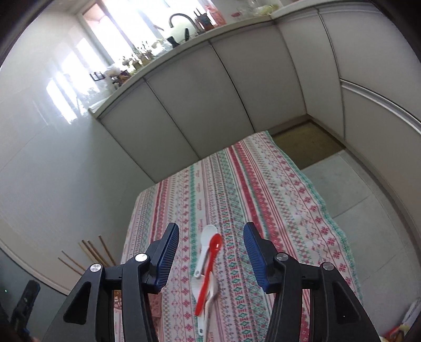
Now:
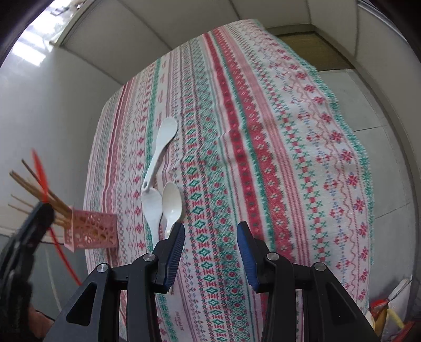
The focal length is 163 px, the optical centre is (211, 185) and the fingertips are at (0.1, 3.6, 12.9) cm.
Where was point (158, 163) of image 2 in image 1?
[205, 259]
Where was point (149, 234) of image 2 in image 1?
[196, 307]
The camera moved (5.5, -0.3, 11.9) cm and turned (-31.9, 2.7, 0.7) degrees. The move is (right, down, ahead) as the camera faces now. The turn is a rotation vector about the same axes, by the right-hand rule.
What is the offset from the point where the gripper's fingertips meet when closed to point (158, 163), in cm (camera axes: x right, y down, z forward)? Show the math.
In image 1: (205, 259)
Lens distortion: small
Without the rotation = (205, 259) rotated by (31.9, -2.7, -0.7) degrees = (198, 164)
Parallax in x = 198 - 158 = 40 px
Pixels from centre = 198 - 211 = -13 px
Depth = (focal length × move right - pixels from centre × move ahead) / parallax = (163 × 5.5 - (-13) × 11.9) / 40 = (896.5 - (-154.7)) / 40 = 1051.2 / 40 = 26.3 cm
Right of the camera ≈ -9.0 cm
Down from the camera ≈ -3.6 cm
From the fingertips = (right, down, depth) - fingertips = (-9.0, -3.6, 26.3) - (0.1, 3.6, 12.9) = (-9.1, -7.2, 13.4) cm
Would closing now pinch that exact spot? no
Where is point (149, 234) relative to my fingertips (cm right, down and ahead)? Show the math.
In image 1: (196, 307)
Lens distortion: too large to triangulate
Depth ≈ 23.8 cm
Right of the camera ≈ -10.0 cm
Down from the camera ≈ 7.9 cm
From the fingertips = (right, down, depth) - fingertips = (-10.0, 7.9, 23.8) - (0.1, 3.6, 12.9) = (-10.1, 4.3, 10.9) cm
Would closing now pinch that exact spot? no
